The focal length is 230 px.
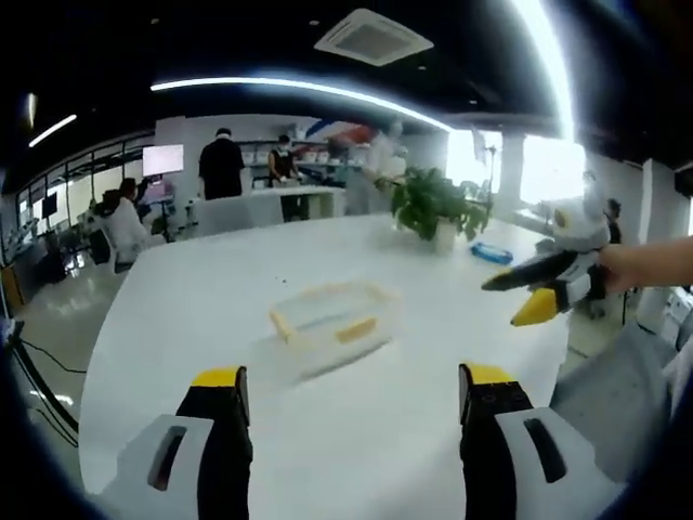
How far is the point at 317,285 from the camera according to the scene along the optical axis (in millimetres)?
534

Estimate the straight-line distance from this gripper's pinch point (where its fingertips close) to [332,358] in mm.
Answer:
223

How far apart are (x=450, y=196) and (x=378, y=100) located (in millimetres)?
4287

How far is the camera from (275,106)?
12.704ft

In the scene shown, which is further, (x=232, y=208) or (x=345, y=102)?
(x=345, y=102)

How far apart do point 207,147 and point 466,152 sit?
5.391 meters

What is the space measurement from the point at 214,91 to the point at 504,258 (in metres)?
4.819

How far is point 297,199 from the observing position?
3842 mm

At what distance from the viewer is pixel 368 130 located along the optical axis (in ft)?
17.391

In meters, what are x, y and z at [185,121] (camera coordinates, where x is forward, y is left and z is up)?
(2.998, 3.323, 2.749)

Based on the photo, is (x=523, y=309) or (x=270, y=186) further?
(x=270, y=186)

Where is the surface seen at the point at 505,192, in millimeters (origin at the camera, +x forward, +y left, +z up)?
(3980, -3270, 1461)

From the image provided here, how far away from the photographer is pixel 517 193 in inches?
149.03

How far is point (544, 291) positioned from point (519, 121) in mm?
5366

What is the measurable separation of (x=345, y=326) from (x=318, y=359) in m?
0.077

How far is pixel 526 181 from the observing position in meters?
3.535

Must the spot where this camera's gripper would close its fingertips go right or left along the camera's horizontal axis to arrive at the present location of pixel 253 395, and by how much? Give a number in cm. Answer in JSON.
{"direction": "left", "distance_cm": 12.6}

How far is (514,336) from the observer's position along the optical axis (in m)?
0.353

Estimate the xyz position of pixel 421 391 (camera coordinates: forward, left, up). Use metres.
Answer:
(0.262, -0.093, -0.176)

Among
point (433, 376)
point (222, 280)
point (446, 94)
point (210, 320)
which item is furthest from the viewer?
point (446, 94)

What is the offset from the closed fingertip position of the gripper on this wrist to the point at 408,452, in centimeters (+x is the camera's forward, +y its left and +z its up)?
(5.5, -6.3, -15.9)

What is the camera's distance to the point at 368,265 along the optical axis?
65.6cm

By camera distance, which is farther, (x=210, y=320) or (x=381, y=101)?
(x=381, y=101)

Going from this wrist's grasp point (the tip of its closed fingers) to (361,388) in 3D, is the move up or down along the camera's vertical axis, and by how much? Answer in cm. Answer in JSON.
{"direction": "down", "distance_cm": 11.9}

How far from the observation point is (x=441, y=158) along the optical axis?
5.183 m

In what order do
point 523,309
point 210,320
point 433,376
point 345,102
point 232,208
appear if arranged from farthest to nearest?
point 345,102 > point 232,208 > point 210,320 > point 433,376 > point 523,309

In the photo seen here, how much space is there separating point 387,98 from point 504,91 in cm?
249.4
